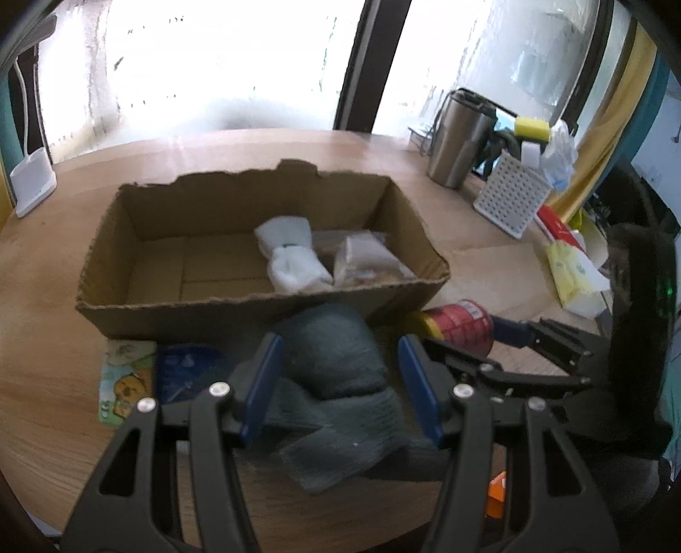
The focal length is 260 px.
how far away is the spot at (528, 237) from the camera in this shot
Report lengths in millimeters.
About 381 mm
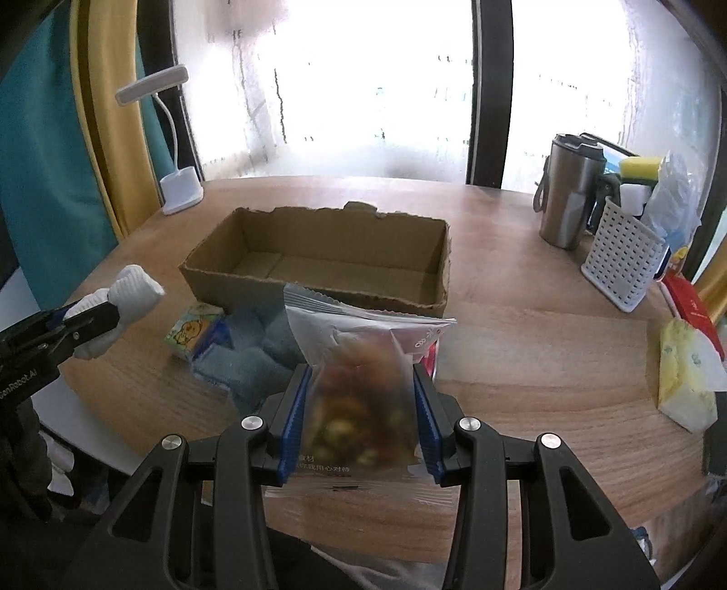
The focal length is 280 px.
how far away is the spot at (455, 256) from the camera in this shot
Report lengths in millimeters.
About 344 mm
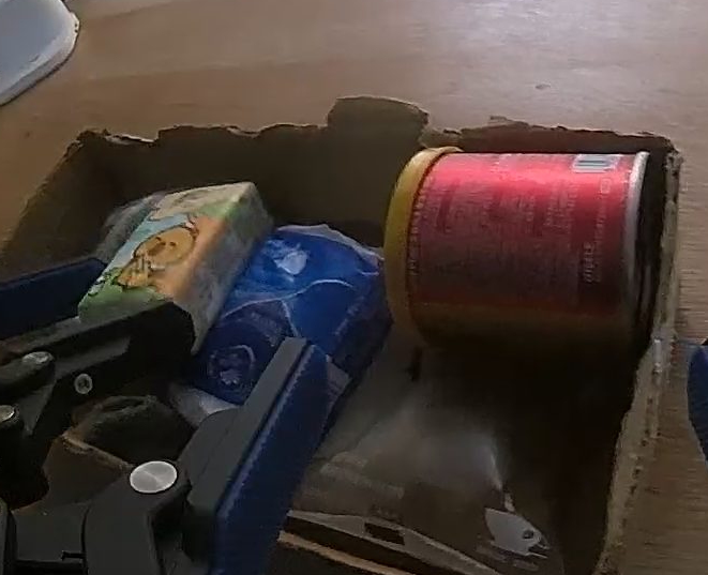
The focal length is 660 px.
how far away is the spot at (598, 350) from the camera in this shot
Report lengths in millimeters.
About 150 mm
